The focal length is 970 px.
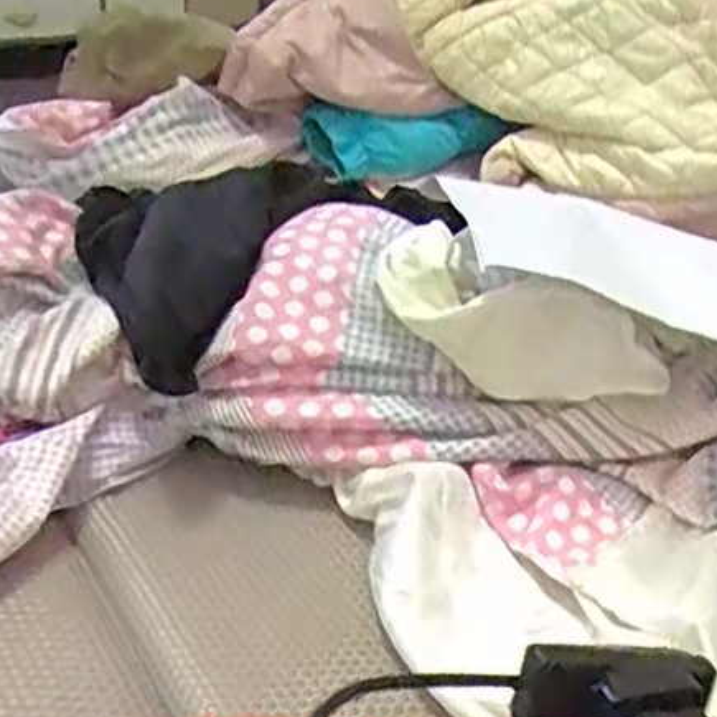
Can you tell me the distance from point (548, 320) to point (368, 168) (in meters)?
0.32

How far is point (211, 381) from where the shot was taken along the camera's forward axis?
52.3 centimetres

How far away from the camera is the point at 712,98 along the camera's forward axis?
767 mm

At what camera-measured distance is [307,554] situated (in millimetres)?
543

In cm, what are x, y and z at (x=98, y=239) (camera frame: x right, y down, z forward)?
(-15.6, -7.1, 59.1)

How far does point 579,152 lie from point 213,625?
46.4 cm

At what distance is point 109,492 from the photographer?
21.36 inches

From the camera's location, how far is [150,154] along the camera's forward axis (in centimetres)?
74.4

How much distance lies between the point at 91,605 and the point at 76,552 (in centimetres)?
2.8

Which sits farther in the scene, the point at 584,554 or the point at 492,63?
the point at 492,63

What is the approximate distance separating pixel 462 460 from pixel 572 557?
77 mm

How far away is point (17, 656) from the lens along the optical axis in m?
0.46

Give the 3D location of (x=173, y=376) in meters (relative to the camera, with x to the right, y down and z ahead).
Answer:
(-0.104, 0.010, 0.554)

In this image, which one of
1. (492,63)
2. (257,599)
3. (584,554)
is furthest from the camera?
(492,63)

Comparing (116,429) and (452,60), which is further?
(452,60)

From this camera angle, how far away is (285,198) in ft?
1.88

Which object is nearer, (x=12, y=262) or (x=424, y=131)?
(x=12, y=262)

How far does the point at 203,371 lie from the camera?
0.53m

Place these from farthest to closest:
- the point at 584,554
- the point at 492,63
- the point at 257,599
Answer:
the point at 492,63 → the point at 257,599 → the point at 584,554

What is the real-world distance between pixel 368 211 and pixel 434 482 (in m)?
0.18

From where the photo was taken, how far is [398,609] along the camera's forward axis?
0.45 metres

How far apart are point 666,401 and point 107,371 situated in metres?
0.32

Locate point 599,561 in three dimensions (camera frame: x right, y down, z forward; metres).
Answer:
(0.118, 0.100, 0.473)
